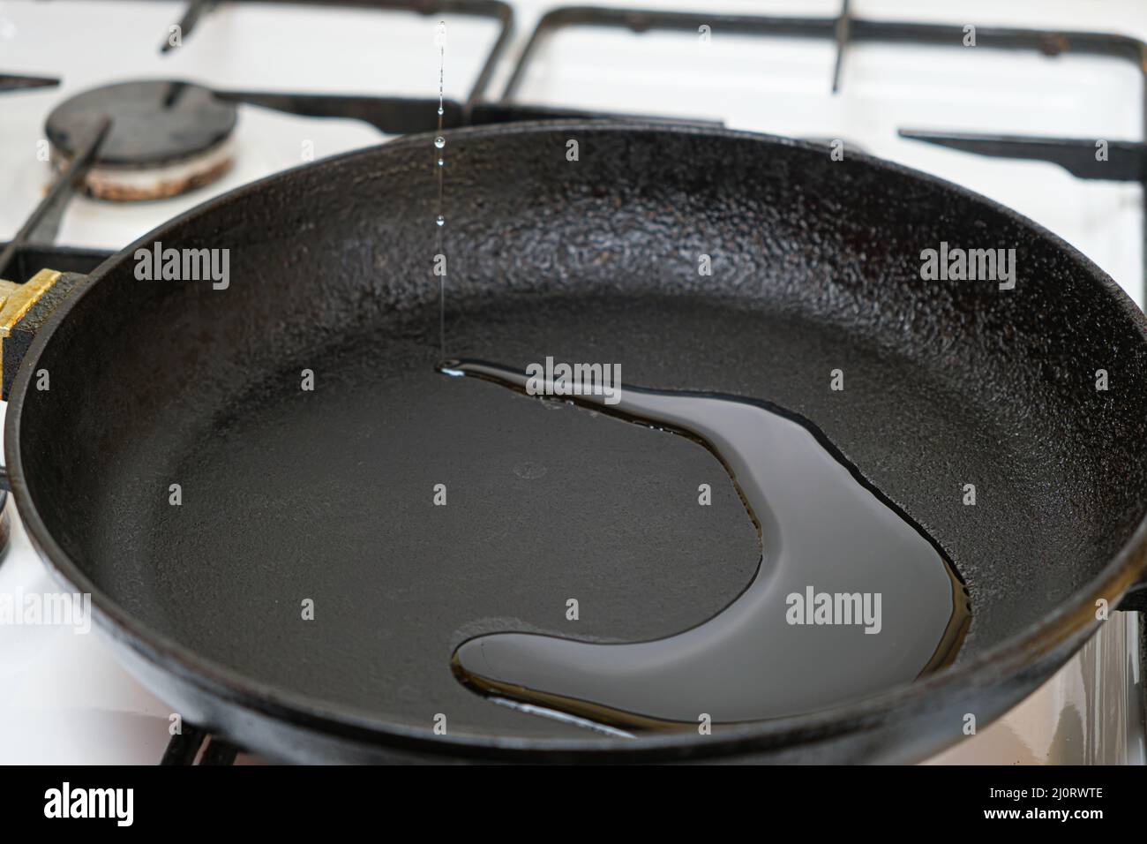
<question>Depth reading at the round burner cap near 145,123?</question>
<answer>80.3 centimeters</answer>
<question>What's the end-to-end length of the round burner cap near 145,123?</question>
<answer>7.4 centimeters</answer>
